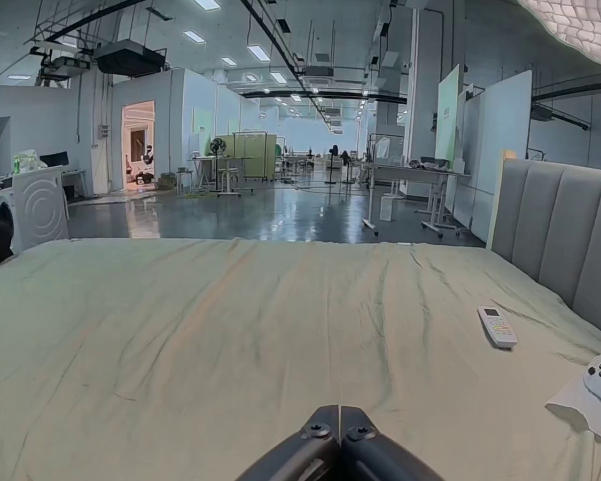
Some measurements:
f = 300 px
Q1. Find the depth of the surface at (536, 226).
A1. 0.70m

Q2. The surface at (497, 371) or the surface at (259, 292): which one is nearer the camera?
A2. the surface at (497, 371)

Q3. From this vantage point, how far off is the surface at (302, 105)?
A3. 6.79m

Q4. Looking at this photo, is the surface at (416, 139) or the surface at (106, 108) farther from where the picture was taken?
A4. the surface at (106, 108)

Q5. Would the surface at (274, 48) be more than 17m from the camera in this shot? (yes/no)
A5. no

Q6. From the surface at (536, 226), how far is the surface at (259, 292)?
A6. 0.78m

